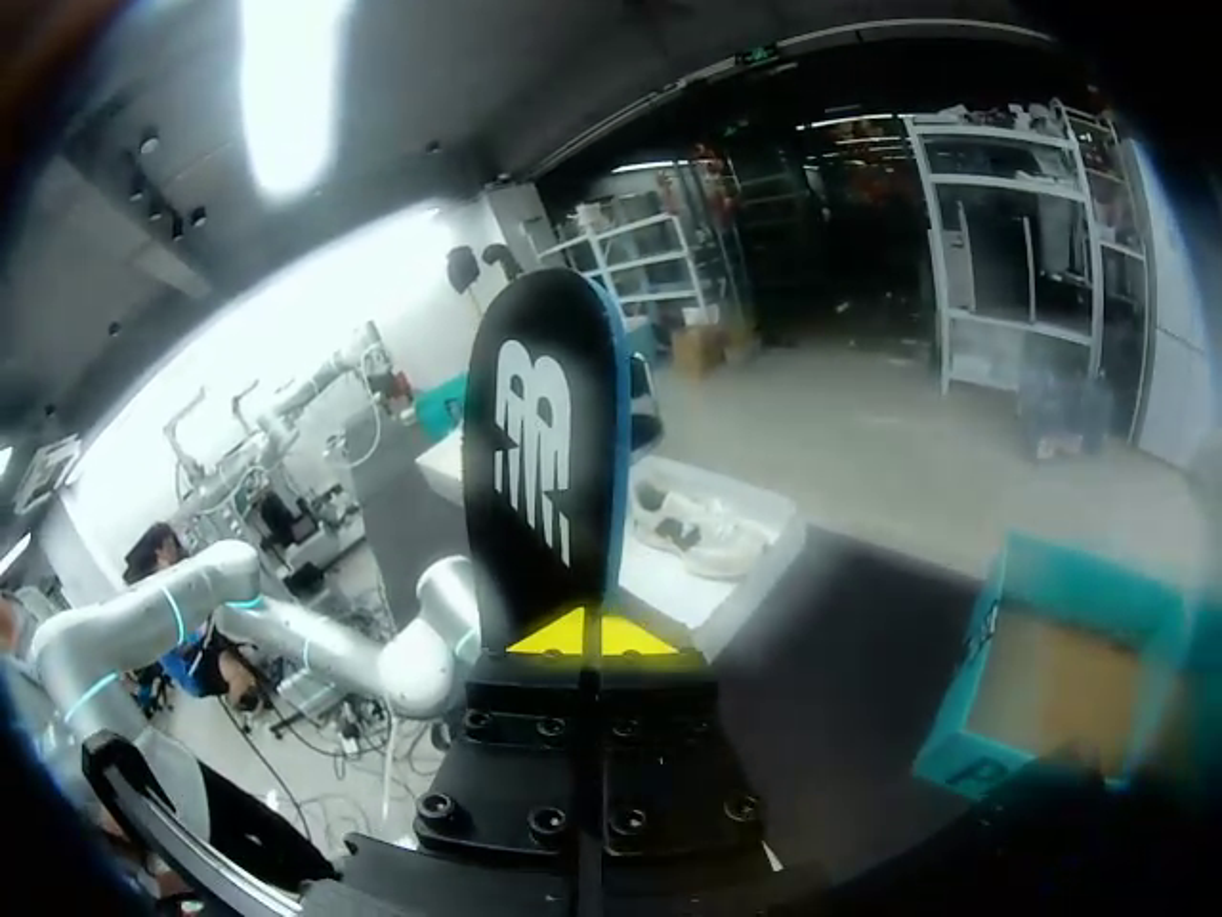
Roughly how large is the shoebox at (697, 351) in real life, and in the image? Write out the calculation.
Real size ≈ 43.4 cm
Endpoints: (697, 325), (697, 377)
Size in pixels = 377 - 325 = 52 px
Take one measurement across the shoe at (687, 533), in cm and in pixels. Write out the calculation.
Real size ≈ 11.0 cm
Endpoints: (675, 554), (709, 500)
Size in pixels = sqrt((709 - 675)^2 + (554 - 500)^2) = 64 px
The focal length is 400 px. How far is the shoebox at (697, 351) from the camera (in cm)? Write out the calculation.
Depth = focal length * real size / size in pixels = 400 * 43.4 / 52 = 333.8 cm
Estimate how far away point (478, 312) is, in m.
4.298
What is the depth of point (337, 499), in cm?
350.0
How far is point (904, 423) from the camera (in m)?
1.874
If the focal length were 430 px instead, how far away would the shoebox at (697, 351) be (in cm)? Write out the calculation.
Depth = focal length * real size / size in pixels = 430 * 43.4 / 52 = 358.9 cm
